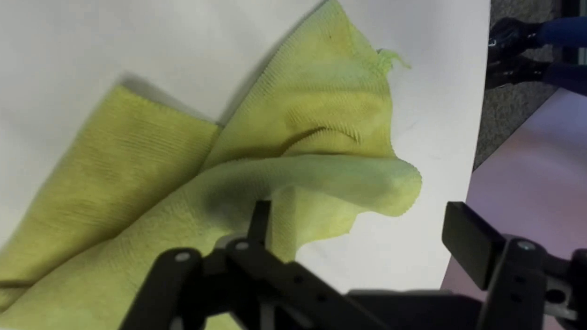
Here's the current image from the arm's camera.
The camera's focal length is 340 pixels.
<question>How far into the scene is the towel at x=321, y=104, counting from the camera? A rough figure will do.</question>
<answer>19 centimetres.</answer>
